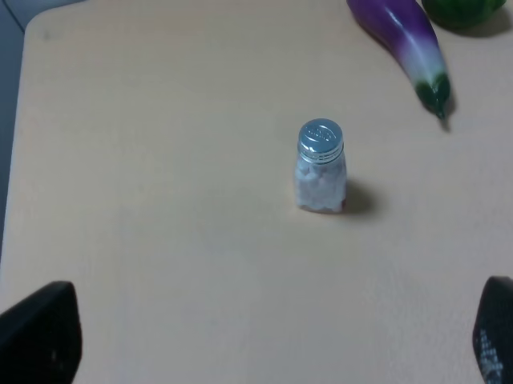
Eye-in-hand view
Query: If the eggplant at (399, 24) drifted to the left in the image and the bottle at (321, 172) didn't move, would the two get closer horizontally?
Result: yes
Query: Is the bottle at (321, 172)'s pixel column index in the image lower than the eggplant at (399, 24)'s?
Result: yes
